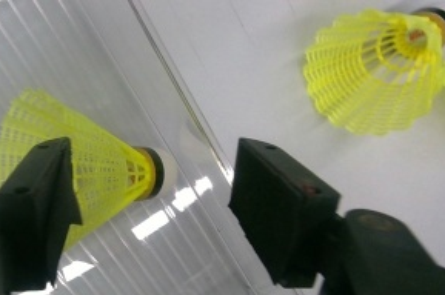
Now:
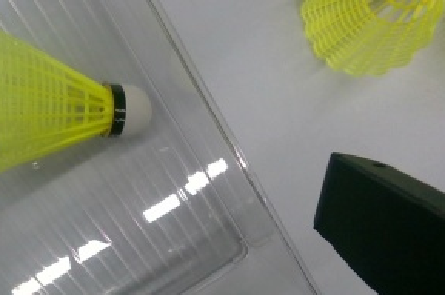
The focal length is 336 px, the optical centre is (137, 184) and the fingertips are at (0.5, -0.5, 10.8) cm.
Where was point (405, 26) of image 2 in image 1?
[400, 89]
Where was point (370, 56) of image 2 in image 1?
[369, 115]
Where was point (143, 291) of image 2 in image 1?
out of view
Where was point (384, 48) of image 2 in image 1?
[382, 108]
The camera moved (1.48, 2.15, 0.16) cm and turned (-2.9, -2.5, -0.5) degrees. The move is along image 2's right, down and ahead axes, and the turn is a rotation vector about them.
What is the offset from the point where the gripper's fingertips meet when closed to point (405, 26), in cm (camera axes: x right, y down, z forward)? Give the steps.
Same point in image 1: (400, 89)
Lens distortion: small
With the camera's turn undone = (400, 89) rotated by (2.9, 2.5, 0.5) degrees = (430, 69)
Disparity in y = 69 − 26 = 43 px
Pixels from centre = 69 − 184 = -115 px
Depth = (focal length × move down − pixels from centre × move ahead) ÷ disparity = (336 × 2.15 − (-115) × 0.16) ÷ 43 = (722.4 − (-18.4)) ÷ 43 = 740.8 ÷ 43 = 17.2 cm
Right of the camera ≈ 13.9 cm
Down from the camera ≈ -8.2 cm
From the fingertips = (right, down, depth) − fingertips = (13.9, -8.2, 17.2) − (0.5, -0.5, 10.8) = (13.4, -7.7, 6.4) cm
Would closing now pinch that exact spot? no
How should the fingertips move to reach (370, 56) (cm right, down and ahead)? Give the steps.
Same point in image 1: (369, 115)
Lens distortion: small
With the camera's turn undone = (369, 115) rotated by (2.9, 2.5, 0.5) degrees = (395, 97)
Disparity in y = 97 − 56 = 41 px
Pixels from centre = 97 − 184 = -87 px
Depth = (focal length × move down − pixels from centre × move ahead) ÷ disparity = (336 × 2.15 − (-87) × 0.16) ÷ 41 = (722.4 − (-13.92)) ÷ 41 = 736.32 ÷ 41 = 18.0 cm
Right of the camera ≈ 12.7 cm
Down from the camera ≈ -7.0 cm
From the fingertips = (right, down, depth) − fingertips = (12.7, -7.0, 18.0) − (0.5, -0.5, 10.8) = (12.2, -6.5, 7.2) cm
Would closing now pinch that exact spot? no
